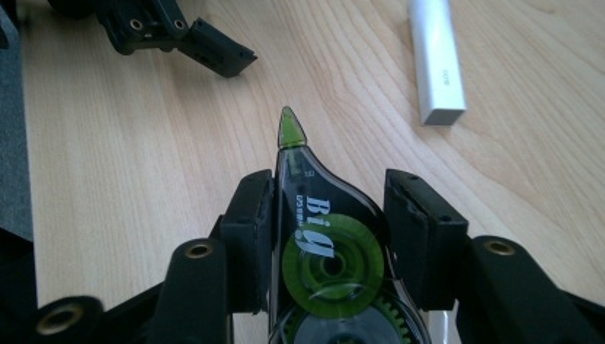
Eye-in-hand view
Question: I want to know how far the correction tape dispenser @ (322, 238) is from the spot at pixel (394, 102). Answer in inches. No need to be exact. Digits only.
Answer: 5

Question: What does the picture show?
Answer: A black gripper holds a dark correction tape dispenser with green parts over a pale table, with a long whitish box and another black mechanical part nearby.

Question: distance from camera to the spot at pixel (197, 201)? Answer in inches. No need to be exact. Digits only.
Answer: 7

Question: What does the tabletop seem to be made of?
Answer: It seems to be wood or a wood-look laminate.

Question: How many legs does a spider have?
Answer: A spider has eight legs.

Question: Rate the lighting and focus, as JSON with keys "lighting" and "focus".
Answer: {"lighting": "soft and somewhat dim", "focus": "slightly soft"}

